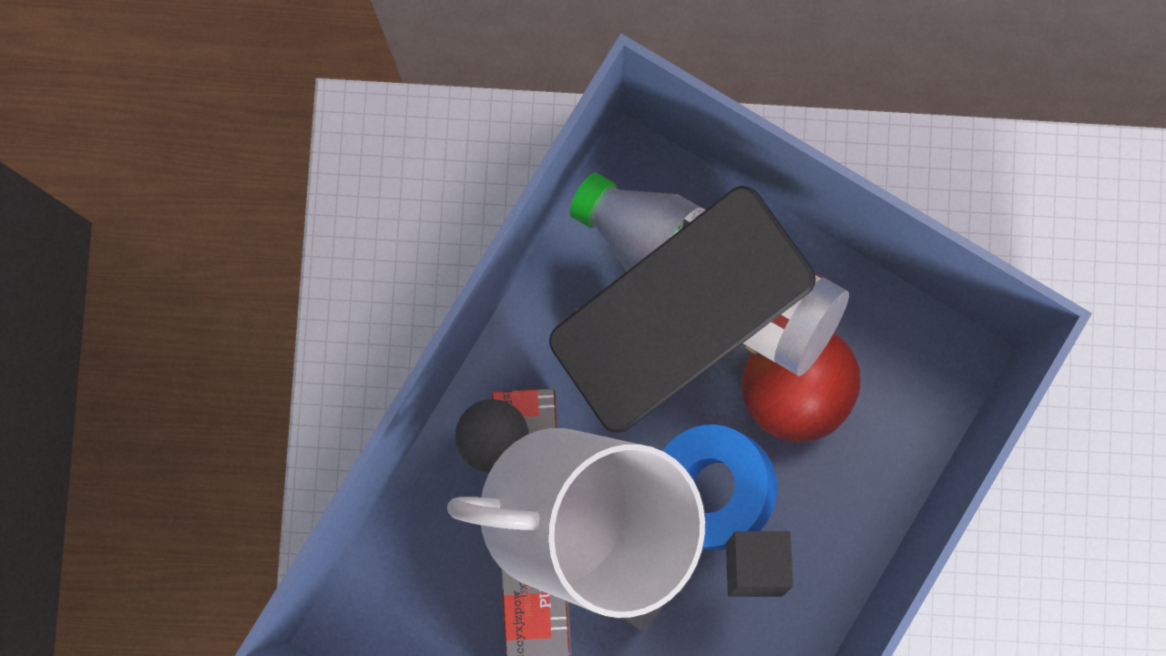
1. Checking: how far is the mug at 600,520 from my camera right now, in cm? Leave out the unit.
116
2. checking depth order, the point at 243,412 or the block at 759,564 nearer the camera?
block at 759,564
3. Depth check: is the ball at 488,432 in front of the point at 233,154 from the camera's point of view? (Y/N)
Y
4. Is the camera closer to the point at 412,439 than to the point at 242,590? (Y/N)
Y
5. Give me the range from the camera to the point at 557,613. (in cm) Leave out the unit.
116
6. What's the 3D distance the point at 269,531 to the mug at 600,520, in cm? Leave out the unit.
93
